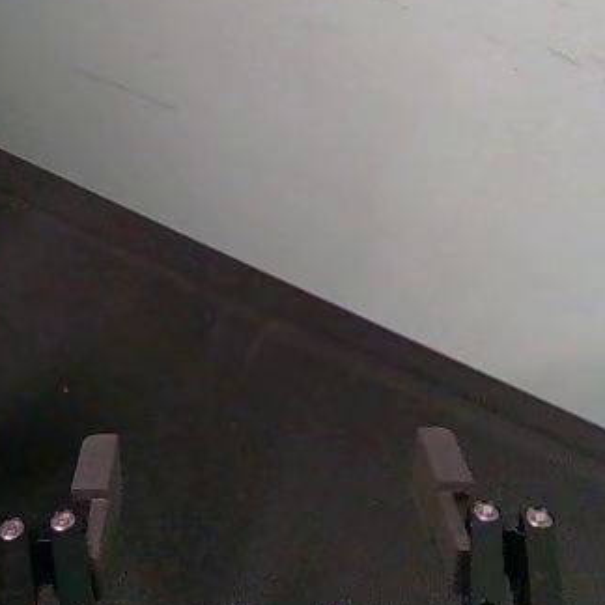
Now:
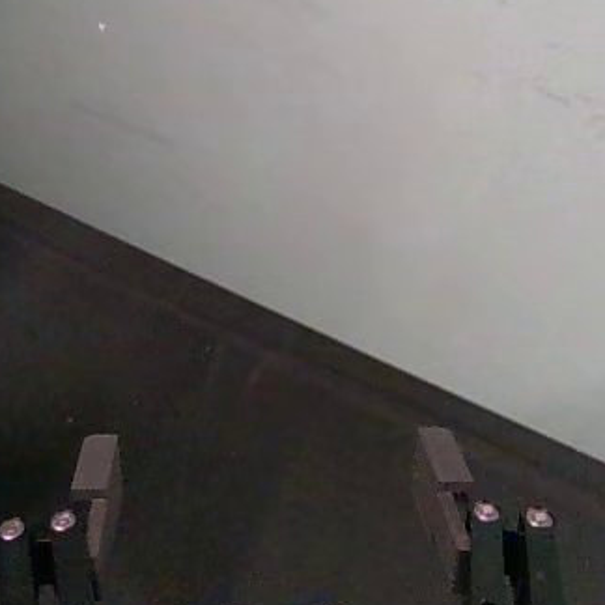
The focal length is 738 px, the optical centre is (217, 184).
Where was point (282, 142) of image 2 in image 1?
[285, 106]
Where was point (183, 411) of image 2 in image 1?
[183, 381]
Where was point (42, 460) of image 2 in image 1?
[36, 432]
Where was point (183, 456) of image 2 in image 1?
[183, 428]
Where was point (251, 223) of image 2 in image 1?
[252, 188]
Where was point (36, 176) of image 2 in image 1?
[33, 140]
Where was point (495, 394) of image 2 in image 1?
[498, 362]
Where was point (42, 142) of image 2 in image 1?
[39, 105]
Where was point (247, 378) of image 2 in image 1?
[248, 347]
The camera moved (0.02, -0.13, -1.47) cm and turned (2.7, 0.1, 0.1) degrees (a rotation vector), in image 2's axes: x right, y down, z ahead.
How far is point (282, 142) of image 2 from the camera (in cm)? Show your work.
Same point in image 1: (285, 106)
Lens distortion: small
Without the rotation = (285, 106) rotated by (-2.7, -0.1, -0.1) degrees = (283, 141)
Parallax in x = 283 - 282 = 1 px, too small to triangulate
Depth by eye: about 73.9 cm
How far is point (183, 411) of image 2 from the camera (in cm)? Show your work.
Same point in image 1: (183, 381)
Lens distortion: small
Without the rotation = (183, 381) rotated by (-2.7, -0.1, -0.1) degrees = (182, 419)
Parallax in y = 419 - 411 = 8 px, too small to triangulate
Depth by eye: about 34.8 cm
